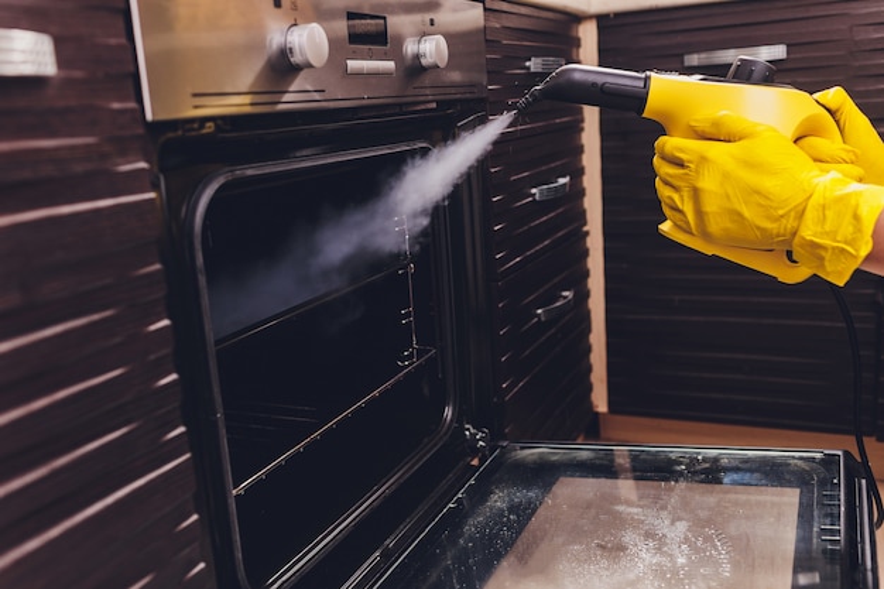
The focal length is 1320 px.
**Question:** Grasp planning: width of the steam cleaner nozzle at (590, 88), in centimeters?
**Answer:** 4.4 cm or so.

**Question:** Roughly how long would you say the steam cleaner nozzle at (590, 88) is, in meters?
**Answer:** Looks like 0.143 m.

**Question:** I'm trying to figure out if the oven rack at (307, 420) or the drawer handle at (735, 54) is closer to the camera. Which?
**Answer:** The oven rack, I think.

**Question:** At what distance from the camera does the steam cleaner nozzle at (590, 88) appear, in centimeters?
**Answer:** Roughly 147.2 cm from the viewpoint.

